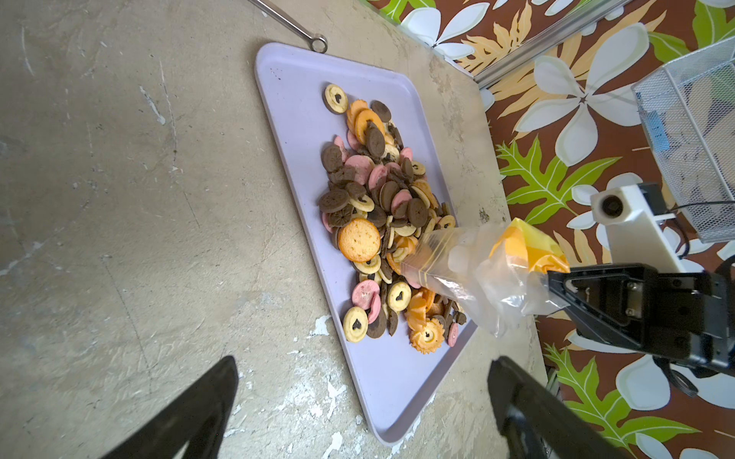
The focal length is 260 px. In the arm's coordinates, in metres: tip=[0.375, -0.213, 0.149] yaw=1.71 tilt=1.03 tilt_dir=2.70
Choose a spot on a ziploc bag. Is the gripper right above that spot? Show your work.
Ziploc bag: pixel (486, 266)
Where the gripper would land: (244, 347)
Error right in the image ≈ 0.142 m
Error up in the image ≈ 0.056 m
Image right, in the arm's axes = (cos(yaw), sin(yaw)) = (cos(1.71), sin(1.71)) = (-0.139, 0.990)
Image up, in the arm's axes = (-sin(yaw), cos(yaw)) = (-0.990, -0.139)
Move = error right × image right + error up × image up = 0.142 × (-0.139, 0.990) + 0.056 × (-0.990, -0.139) = (-0.075, 0.133) m
Target = tip + move = (0.375, -0.213) + (-0.075, 0.133) = (0.300, -0.080) m
Length of the move = √((-0.075)² + 0.133²) = 0.153 m
Lined up (within 0.02 m)? 0.153 ≥ 0.02, so no
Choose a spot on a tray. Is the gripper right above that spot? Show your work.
Tray: pixel (396, 376)
Where the gripper would land: (244, 347)
Error right in the image ≈ 0.165 m
Error up in the image ≈ -0.037 m
Image right, in the arm's axes = (cos(yaw), sin(yaw)) = (cos(1.71), sin(1.71)) = (-0.139, 0.990)
Image up, in the arm's axes = (-sin(yaw), cos(yaw)) = (-0.990, -0.139)
Move = error right × image right + error up × image up = 0.165 × (-0.139, 0.990) + (-0.037) × (-0.990, -0.139) = (0.014, 0.168) m
Target = tip + move = (0.375, -0.213) + (0.014, 0.168) = (0.389, -0.045) m
Length of the move = √(0.014² + 0.168²) = 0.169 m
Lined up (within 0.02 m)? 0.169 ≥ 0.02, so no
